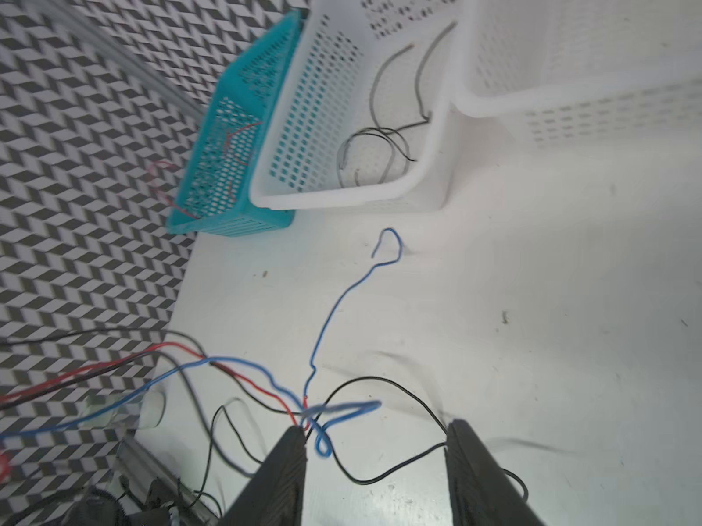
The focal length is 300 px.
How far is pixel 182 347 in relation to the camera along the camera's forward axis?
1.992 ft

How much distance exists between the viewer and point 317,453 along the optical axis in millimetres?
325

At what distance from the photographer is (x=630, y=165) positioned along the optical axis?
228 millimetres

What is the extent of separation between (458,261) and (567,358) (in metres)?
0.12

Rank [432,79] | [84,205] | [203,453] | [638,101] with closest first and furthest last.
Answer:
1. [638,101]
2. [432,79]
3. [203,453]
4. [84,205]

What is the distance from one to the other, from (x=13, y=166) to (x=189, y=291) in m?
0.36

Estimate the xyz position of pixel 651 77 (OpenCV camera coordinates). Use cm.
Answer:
(16.8, -9.8, 16.3)

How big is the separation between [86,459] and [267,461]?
2.723 ft

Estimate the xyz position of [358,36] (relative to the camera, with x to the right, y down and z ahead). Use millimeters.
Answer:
(13, -340, 477)

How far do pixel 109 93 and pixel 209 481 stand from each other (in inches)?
29.87

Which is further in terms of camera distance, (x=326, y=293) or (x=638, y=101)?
(x=326, y=293)

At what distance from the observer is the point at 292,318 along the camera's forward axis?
0.43 meters

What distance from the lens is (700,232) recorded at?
0.625ft

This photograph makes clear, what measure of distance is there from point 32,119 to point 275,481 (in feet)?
2.69

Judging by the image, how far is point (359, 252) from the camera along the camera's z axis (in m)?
0.39

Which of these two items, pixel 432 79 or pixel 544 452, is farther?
pixel 432 79

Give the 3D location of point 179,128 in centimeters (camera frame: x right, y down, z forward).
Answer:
(-44.0, -32.4, 76.8)

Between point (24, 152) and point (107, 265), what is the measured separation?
0.23 m

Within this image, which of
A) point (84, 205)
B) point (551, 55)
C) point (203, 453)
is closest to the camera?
point (551, 55)

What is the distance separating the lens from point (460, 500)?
0.08 m

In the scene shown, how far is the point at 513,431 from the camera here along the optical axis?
8.45 inches

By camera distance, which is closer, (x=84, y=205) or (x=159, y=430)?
(x=159, y=430)

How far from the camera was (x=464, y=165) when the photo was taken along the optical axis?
0.33 m
